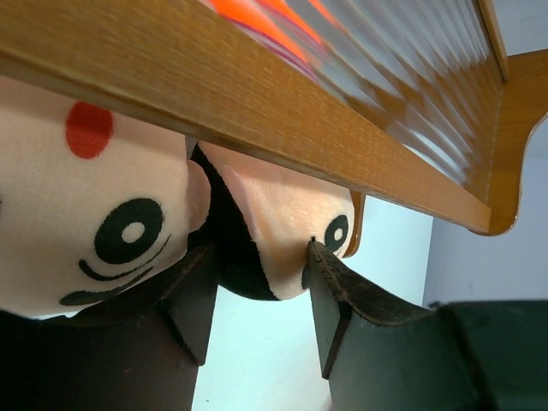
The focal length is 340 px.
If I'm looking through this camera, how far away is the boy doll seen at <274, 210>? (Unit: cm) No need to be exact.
13 cm

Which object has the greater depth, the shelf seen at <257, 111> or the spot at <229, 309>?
the spot at <229, 309>

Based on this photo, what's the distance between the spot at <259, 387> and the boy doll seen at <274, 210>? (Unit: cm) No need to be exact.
25 cm

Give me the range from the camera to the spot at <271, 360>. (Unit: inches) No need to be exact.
13 in

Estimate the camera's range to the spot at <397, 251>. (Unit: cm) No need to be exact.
54 cm

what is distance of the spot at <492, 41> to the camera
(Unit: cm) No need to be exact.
23 cm

